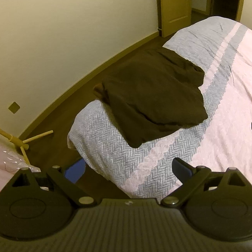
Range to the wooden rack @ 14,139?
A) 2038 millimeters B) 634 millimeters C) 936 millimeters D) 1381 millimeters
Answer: C
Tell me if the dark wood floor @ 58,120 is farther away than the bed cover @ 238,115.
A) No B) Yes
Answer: B
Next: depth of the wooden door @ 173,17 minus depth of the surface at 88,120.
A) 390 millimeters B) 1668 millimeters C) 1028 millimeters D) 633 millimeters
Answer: C
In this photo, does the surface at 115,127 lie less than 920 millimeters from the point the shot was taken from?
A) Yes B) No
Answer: A
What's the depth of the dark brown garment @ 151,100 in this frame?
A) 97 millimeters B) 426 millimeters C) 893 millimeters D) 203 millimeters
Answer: B
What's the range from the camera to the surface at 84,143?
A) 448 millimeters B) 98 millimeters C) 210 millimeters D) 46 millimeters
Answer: A
